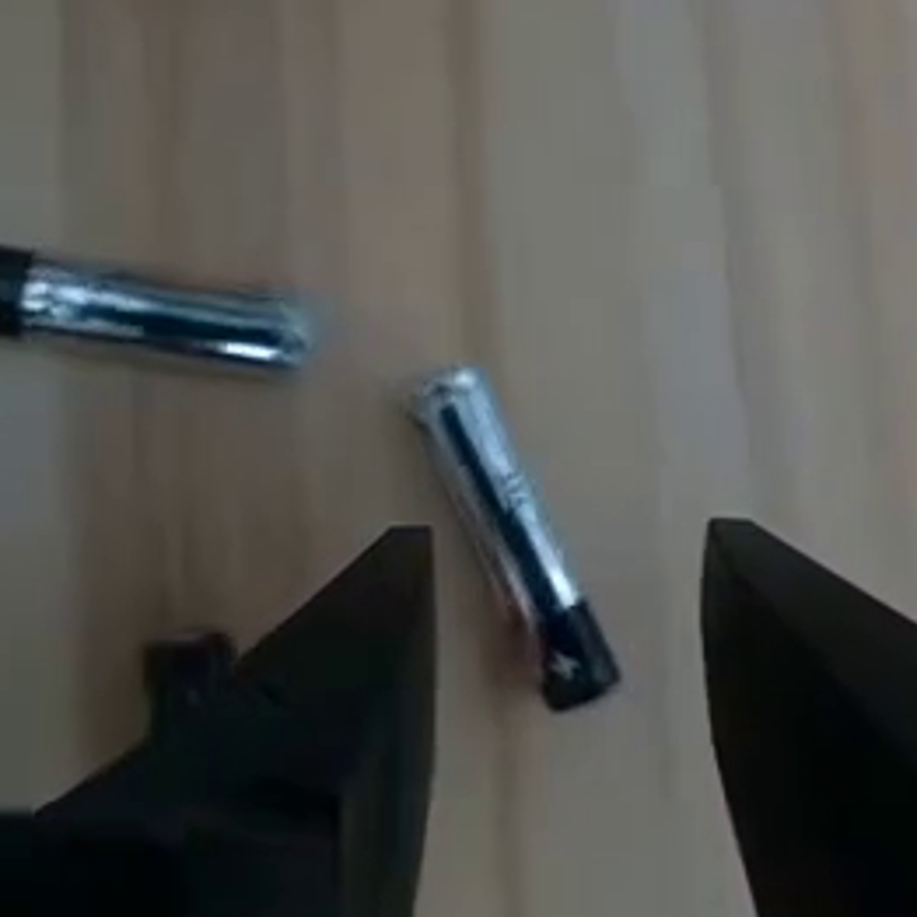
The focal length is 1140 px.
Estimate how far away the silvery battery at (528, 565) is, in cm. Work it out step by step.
Physical size ≈ 4.2 cm
Edge pixels: (440, 377), (591, 700)
Size in pixels = sqrt((591 - 440)^2 + (700 - 377)^2) = 357 px
Depth = focal length * physical size / size in pixels = 1140 * 4.2 / 357 = 13.4 cm
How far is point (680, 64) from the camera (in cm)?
15.5
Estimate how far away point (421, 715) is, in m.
0.091
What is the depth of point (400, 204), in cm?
14.4
